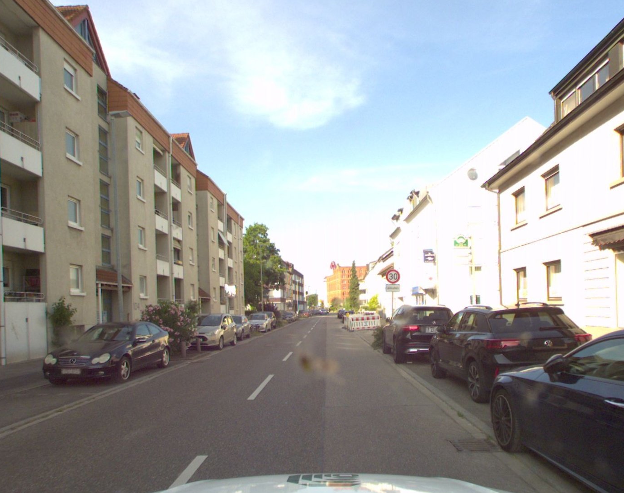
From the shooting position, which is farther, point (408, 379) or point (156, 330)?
point (156, 330)

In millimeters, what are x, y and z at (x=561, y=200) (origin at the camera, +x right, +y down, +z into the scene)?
(8334, -1444, 14885)

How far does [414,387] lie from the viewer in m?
8.03

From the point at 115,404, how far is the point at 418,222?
1240 inches

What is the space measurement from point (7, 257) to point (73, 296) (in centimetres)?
267

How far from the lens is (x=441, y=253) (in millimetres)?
29910

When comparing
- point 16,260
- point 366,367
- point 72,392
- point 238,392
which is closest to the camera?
point 238,392

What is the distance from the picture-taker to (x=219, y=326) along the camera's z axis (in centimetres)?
1881

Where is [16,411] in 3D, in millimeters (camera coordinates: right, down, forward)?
(-5063, 2799, 7261)

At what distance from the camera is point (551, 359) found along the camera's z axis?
142 inches

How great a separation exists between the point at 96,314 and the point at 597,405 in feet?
66.9

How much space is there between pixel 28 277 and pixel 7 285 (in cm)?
71

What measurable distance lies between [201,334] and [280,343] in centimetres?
395

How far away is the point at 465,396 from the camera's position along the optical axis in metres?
6.94

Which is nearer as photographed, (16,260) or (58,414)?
(58,414)

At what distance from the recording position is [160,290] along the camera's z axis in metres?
29.1

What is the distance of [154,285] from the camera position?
26499mm

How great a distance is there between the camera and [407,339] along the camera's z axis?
11.5 metres

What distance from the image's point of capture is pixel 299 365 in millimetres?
11663

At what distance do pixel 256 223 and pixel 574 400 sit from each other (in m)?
78.7

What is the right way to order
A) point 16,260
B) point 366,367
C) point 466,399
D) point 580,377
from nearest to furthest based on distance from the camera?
point 580,377 < point 466,399 < point 366,367 < point 16,260

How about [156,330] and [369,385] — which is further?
[156,330]

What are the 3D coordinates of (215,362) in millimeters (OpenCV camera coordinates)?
(-3096, 3696, 13772)
